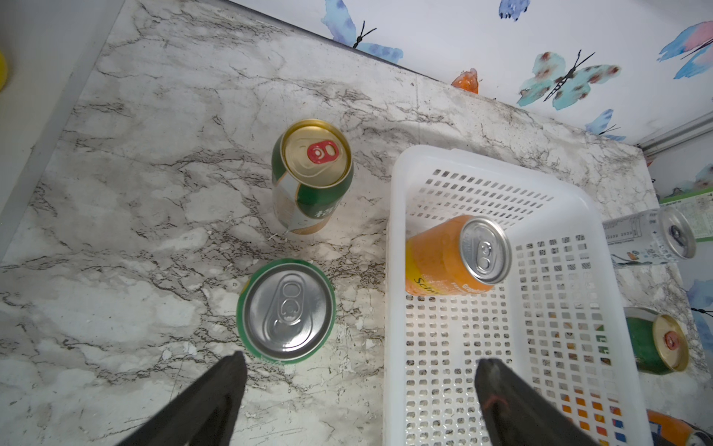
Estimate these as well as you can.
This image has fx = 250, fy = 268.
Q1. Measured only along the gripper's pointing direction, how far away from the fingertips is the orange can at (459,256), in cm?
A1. 10 cm

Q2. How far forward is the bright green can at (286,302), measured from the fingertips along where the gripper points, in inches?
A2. 2 in

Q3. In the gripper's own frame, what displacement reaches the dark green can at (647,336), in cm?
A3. right by 30 cm, then down by 12 cm, then forward by 12 cm

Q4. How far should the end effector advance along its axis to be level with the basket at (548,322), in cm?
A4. 16 cm

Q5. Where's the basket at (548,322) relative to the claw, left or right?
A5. right

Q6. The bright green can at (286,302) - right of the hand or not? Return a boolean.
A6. false

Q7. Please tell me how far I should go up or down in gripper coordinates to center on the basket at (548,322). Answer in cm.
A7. down by 14 cm

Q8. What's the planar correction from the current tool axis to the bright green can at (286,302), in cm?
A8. left by 5 cm, then down by 2 cm

